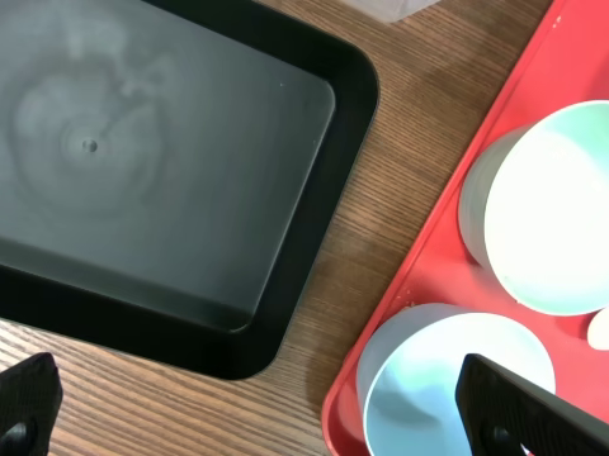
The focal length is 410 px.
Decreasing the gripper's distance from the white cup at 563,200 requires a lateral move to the right.
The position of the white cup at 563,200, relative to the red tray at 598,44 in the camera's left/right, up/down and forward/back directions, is 1.2 centimeters left, 9.7 centimeters down and 1.2 centimeters forward.
